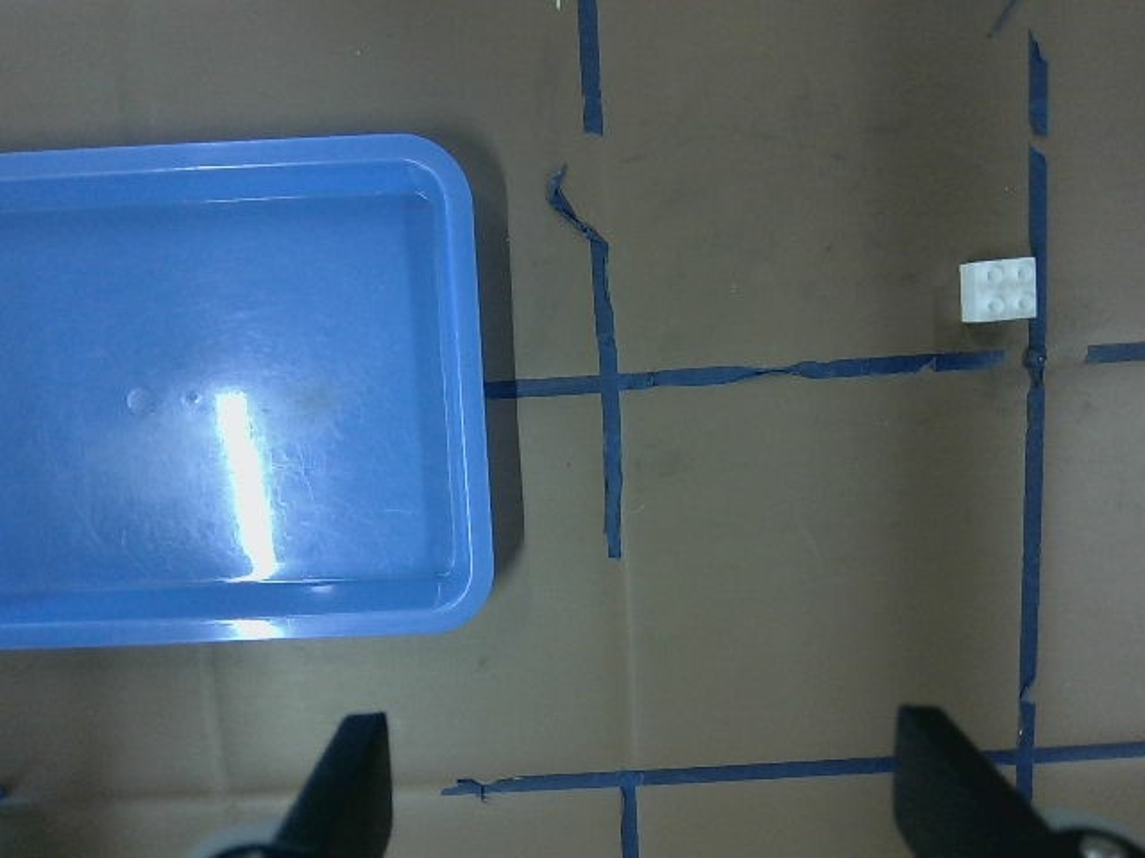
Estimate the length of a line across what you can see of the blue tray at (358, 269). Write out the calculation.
Actual size ≈ 26.6 cm
Opposite edges: (227, 143), (249, 641)
Size in pixels = sqrt((249 - 227)^2 + (641 - 143)^2) = 498 px
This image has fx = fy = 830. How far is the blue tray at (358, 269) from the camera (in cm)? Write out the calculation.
Depth = focal length * actual size / size in pixels = 830 * 26.6 / 498 = 44.3 cm
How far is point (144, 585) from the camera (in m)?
0.482
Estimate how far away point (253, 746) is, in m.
0.497
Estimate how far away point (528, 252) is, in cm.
45.3
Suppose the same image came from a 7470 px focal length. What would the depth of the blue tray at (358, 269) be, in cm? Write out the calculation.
Depth = focal length * actual size / size in pixels = 7470 * 26.6 / 498 = 399.0 cm
